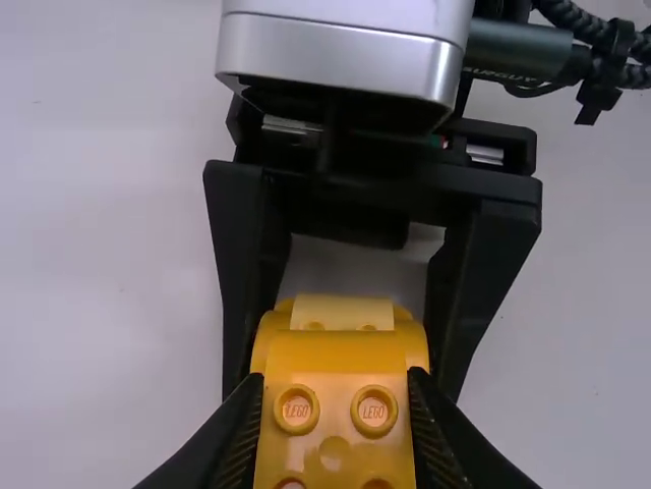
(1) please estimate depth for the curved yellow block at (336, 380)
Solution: about 0.086 m
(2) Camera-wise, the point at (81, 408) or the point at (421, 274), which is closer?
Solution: the point at (81, 408)
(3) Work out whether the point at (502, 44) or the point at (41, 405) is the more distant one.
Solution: the point at (41, 405)
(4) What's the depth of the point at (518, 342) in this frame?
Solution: about 0.159 m
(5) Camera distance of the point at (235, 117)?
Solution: about 0.129 m
